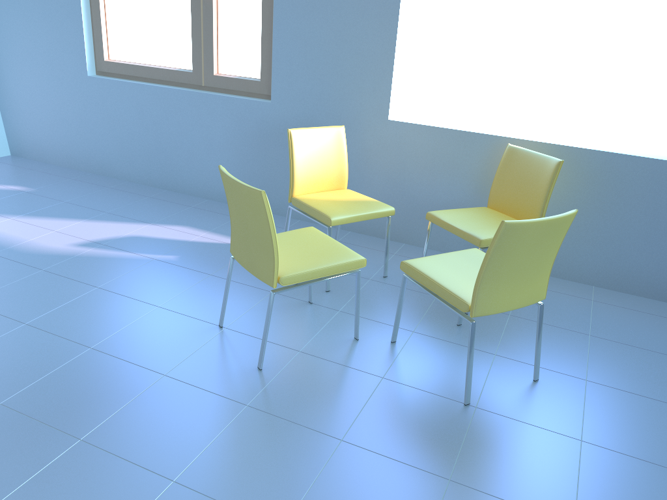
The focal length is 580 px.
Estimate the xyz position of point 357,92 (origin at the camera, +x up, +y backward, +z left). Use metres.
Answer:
(0.89, -3.27, -0.13)

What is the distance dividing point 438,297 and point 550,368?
0.61 metres

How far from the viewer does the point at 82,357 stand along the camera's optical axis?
2.17 metres

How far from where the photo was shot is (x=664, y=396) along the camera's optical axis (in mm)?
2195

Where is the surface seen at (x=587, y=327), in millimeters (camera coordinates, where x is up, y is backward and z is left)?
(-355, -2654, -1169)

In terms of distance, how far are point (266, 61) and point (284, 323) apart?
5.84 feet

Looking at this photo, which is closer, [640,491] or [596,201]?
[640,491]

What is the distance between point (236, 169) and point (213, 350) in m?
1.78

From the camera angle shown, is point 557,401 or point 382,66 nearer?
point 557,401

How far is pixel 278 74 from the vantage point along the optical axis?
3.43 meters

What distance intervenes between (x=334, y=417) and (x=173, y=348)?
0.73 meters

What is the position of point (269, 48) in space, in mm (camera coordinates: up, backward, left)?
(1207, -3460, 380)

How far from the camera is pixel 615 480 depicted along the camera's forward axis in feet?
5.80

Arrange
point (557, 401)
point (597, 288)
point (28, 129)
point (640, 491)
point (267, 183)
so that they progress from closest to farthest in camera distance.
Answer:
point (640, 491), point (557, 401), point (597, 288), point (267, 183), point (28, 129)

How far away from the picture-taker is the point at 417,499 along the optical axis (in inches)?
64.8

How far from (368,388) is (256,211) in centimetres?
76

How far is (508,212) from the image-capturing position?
2903mm

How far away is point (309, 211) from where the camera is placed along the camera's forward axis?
2.81 m

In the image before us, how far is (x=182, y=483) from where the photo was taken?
1.64 metres

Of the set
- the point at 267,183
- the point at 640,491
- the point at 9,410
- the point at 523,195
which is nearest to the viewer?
the point at 640,491

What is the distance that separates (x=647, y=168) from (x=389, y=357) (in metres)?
1.60

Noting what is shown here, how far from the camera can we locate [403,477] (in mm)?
1720
